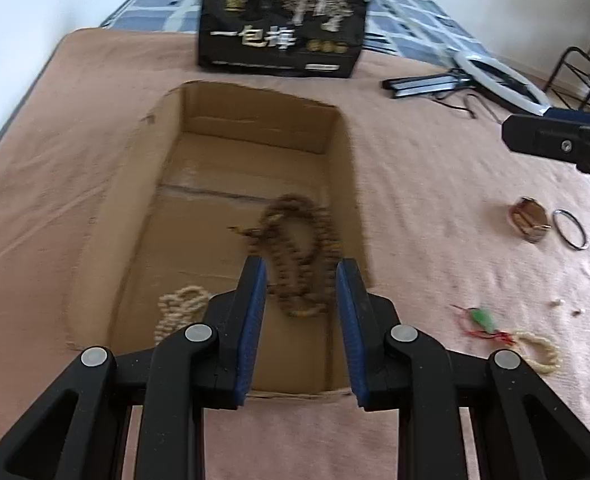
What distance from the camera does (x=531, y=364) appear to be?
251 millimetres

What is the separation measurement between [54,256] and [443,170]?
415 millimetres

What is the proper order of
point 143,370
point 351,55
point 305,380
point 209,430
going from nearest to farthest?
point 143,370 < point 209,430 < point 305,380 < point 351,55

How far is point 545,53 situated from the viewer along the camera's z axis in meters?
1.54

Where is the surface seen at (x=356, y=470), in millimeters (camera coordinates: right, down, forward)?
(40, 159, 195)

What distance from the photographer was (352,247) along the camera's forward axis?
239mm

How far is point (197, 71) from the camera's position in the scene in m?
0.41

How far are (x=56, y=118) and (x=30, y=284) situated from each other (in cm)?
21.1

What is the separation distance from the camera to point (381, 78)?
0.49 meters

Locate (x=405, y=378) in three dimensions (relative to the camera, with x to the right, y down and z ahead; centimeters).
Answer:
(2.5, 3.3, 7.3)

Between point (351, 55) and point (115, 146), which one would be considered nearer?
point (115, 146)

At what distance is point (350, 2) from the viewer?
0.38m

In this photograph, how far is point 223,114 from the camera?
321mm

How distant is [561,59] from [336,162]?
6.729 ft

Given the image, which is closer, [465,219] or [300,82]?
[465,219]

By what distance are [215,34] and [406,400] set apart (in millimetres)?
434

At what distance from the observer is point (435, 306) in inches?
10.86

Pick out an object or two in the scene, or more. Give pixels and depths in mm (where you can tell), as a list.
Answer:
- ring light (505,78)
- green pendant (482,319): 274 mm
- black printed bag (284,17): 377 mm
- cream bead string (180,309)
- brown bead necklace (298,241)
- black folded stand (420,85): 475 mm
